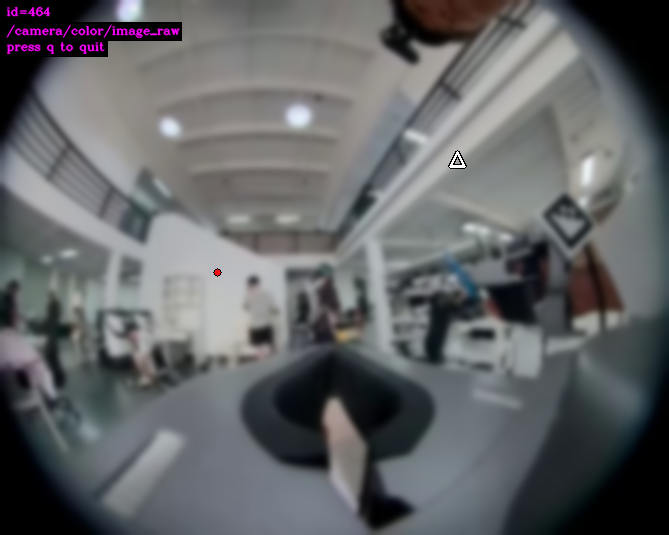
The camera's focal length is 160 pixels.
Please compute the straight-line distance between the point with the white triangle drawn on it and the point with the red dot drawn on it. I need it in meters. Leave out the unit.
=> 4.44
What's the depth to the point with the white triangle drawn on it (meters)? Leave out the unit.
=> 1.22
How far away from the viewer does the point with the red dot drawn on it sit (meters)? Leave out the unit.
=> 3.01
